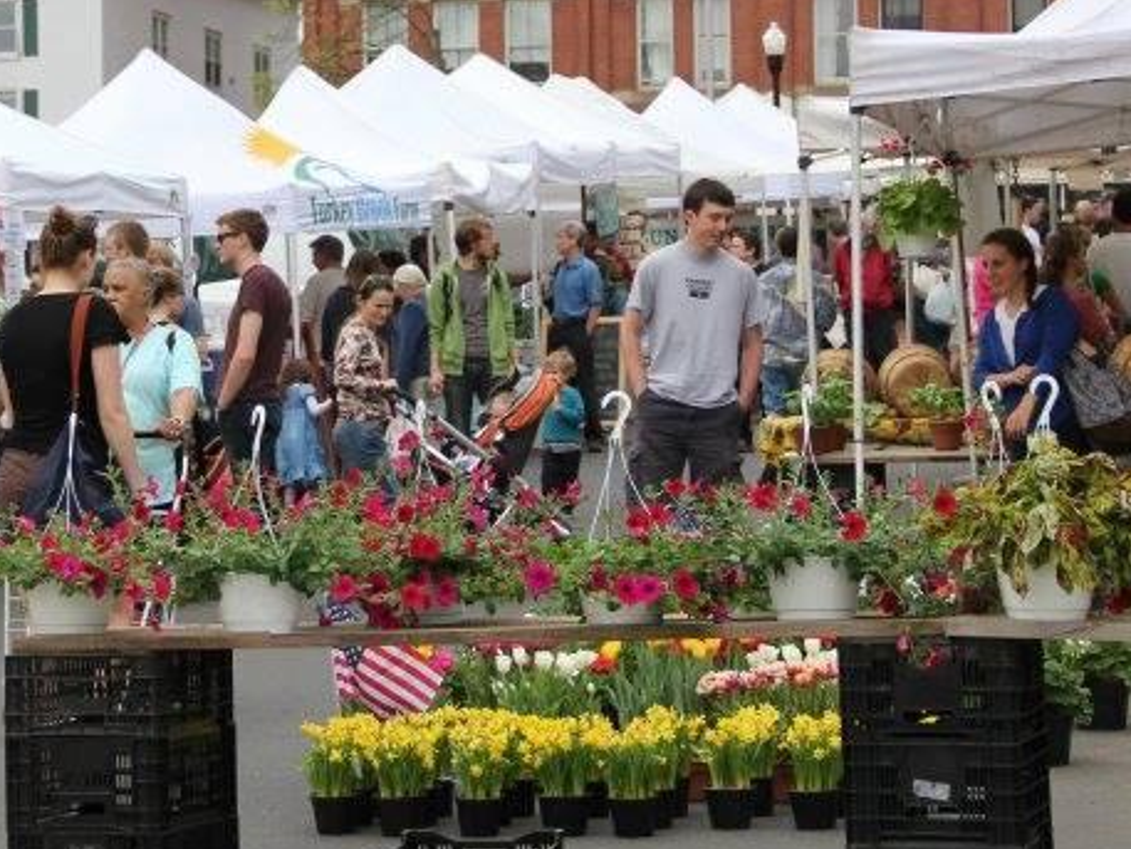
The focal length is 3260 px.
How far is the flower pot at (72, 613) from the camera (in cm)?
884.4
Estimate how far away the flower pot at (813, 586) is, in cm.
843.0
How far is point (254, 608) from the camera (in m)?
8.74
